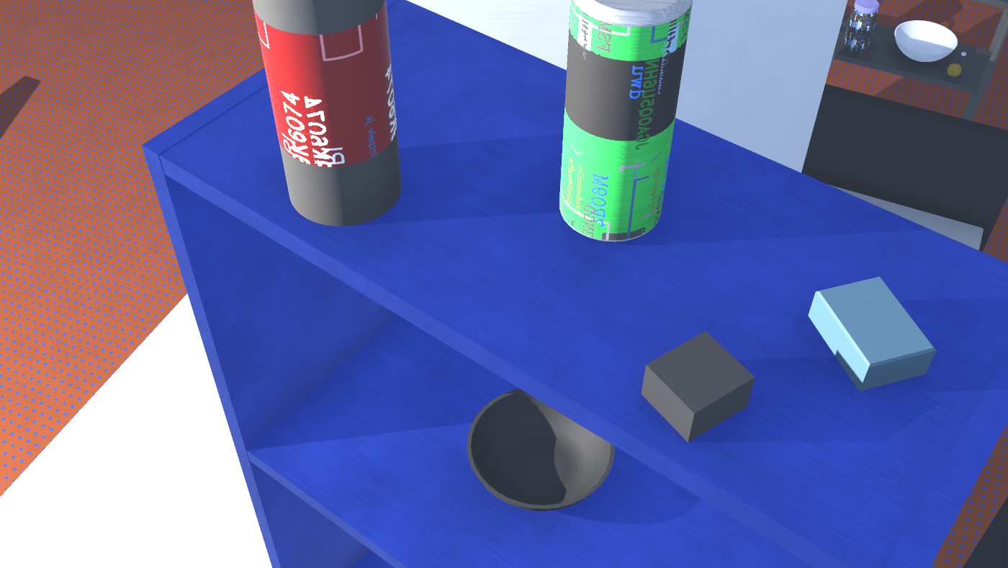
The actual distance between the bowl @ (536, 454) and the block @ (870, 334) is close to 14.1 inches.
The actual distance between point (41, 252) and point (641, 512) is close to 83.2 inches.
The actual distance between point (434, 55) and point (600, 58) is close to 8.5 inches.
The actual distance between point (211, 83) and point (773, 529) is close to 108.8 inches.
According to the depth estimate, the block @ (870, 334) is 18.7 inches from the camera.
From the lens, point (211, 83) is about 116.4 inches away.
